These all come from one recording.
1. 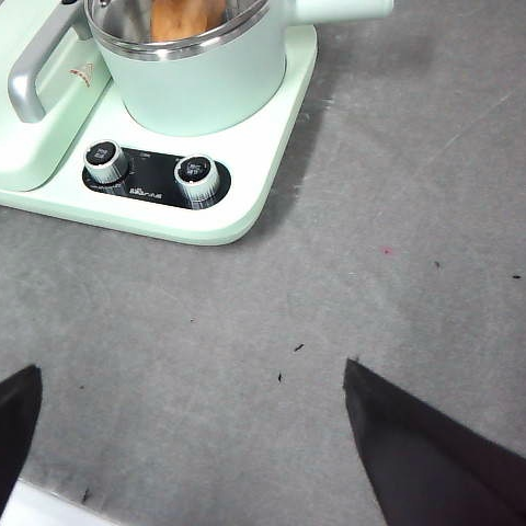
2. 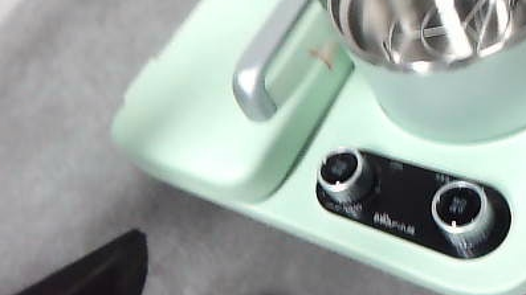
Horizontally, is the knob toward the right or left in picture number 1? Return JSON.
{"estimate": "left"}
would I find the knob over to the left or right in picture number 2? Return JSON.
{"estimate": "right"}
